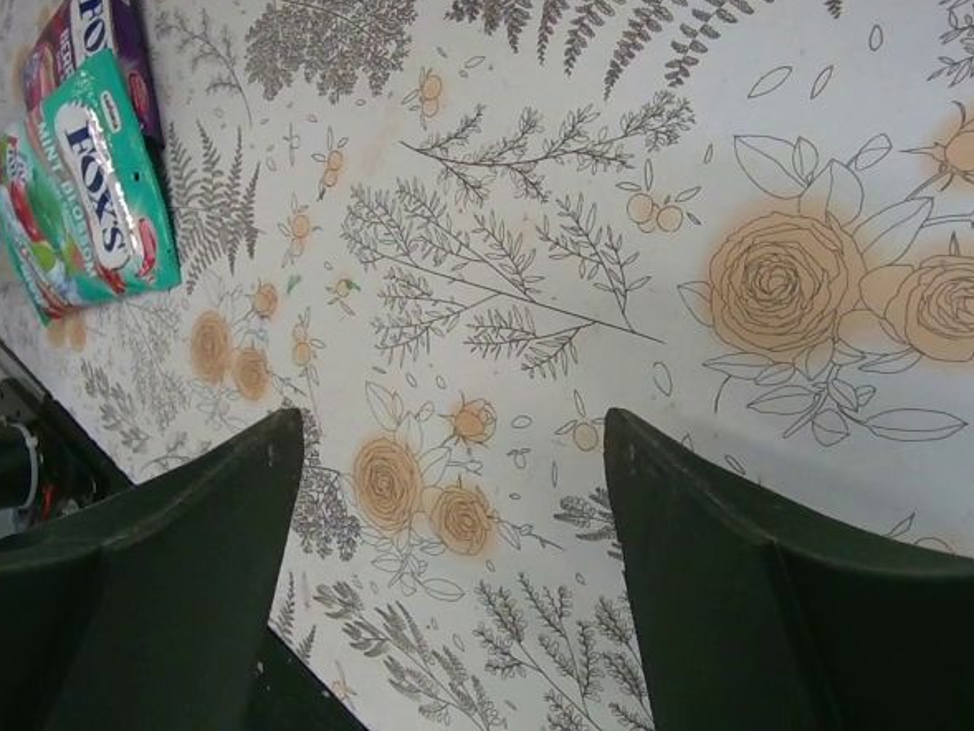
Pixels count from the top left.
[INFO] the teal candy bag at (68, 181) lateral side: left
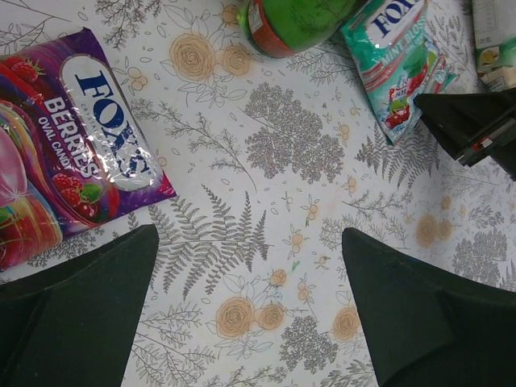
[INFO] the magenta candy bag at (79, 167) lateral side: left
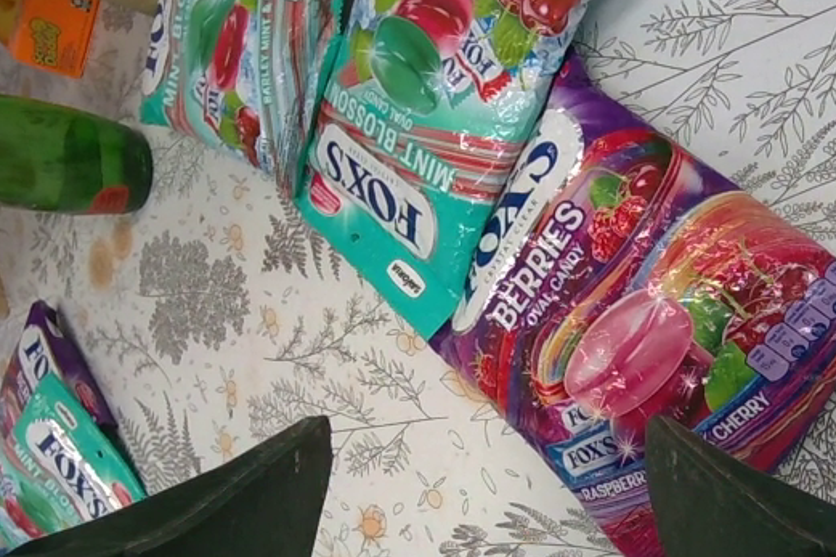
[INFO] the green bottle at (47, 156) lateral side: left
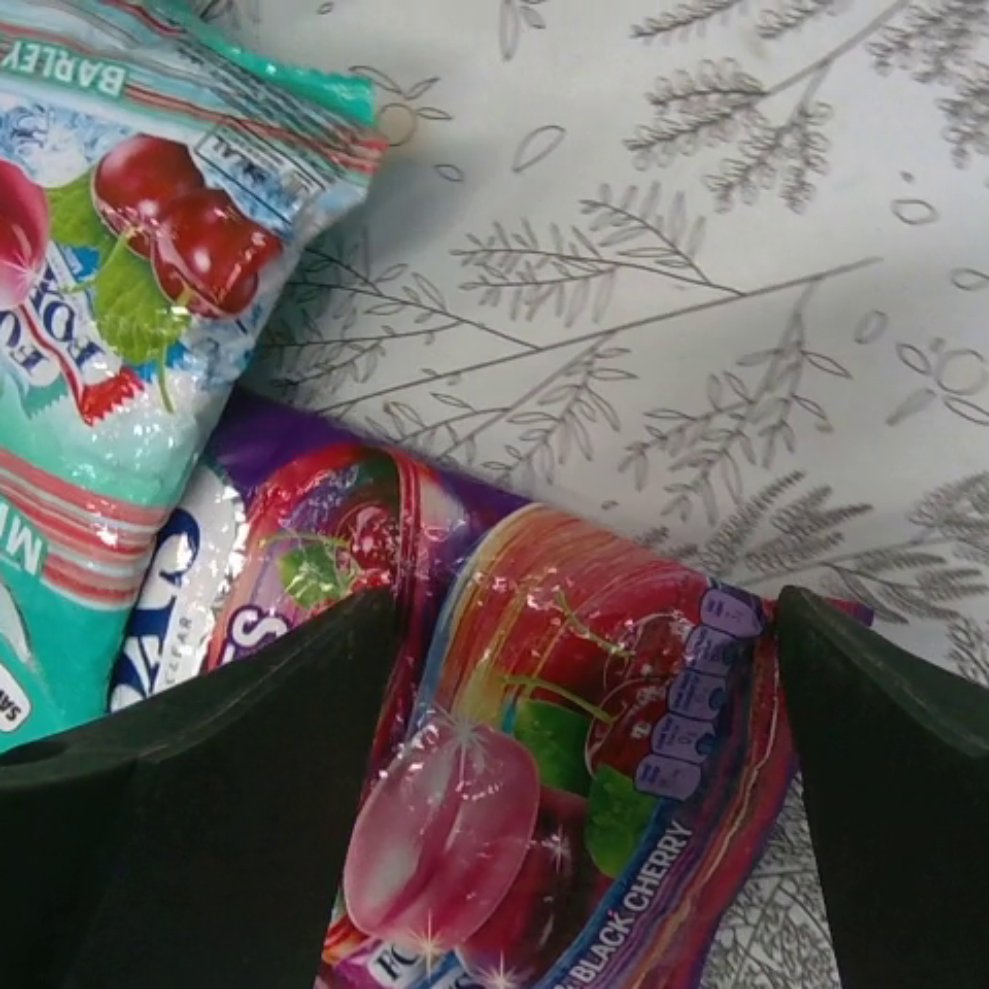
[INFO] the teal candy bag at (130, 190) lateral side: left
